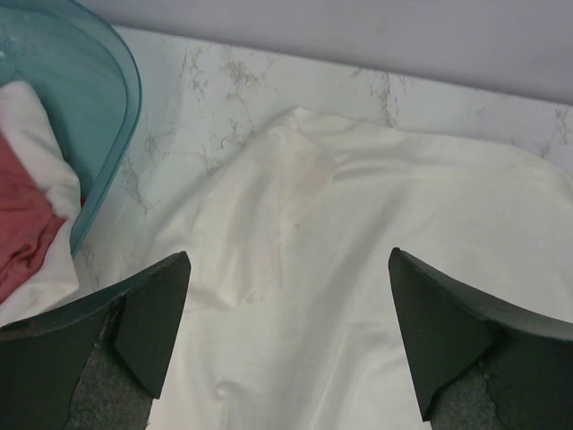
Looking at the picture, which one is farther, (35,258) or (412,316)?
(35,258)

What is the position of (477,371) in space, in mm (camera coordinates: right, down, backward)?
(42, 35, -79)

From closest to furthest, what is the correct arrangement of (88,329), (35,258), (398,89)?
(88,329) < (35,258) < (398,89)

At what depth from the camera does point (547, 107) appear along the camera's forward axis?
0.403m

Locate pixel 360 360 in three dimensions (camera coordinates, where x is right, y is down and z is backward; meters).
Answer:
(0.073, 0.153, -0.370)

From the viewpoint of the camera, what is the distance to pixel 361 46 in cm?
35.2

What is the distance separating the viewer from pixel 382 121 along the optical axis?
0.381m

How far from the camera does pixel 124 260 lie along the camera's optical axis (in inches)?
13.71

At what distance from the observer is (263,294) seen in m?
0.362

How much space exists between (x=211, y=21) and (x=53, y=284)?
0.275m

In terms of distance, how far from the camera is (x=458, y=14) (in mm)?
287

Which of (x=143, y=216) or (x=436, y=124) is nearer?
(x=143, y=216)

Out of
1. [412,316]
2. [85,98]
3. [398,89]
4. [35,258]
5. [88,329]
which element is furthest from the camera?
[398,89]

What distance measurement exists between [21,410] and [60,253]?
0.742 feet

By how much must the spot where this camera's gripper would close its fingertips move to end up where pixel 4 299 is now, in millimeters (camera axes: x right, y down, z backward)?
(-197, 39, -91)

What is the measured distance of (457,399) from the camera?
0.291ft

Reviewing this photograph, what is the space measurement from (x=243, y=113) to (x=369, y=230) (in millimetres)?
182

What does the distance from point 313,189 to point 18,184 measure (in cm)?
26.9

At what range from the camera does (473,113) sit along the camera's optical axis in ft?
1.289

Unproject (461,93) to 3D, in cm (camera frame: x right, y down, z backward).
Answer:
(19.2, -13.8, -39.2)

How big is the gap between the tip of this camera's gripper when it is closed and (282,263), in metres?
0.218

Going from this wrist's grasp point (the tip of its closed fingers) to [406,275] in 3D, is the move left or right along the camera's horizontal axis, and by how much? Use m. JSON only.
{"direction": "right", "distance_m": 0.043}

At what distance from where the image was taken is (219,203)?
36.0 cm

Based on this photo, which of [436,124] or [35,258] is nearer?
[35,258]

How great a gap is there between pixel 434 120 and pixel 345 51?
12.4cm

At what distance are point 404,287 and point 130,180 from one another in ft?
1.010

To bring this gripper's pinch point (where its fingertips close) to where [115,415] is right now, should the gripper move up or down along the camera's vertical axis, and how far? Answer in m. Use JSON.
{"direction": "down", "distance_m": 0.031}
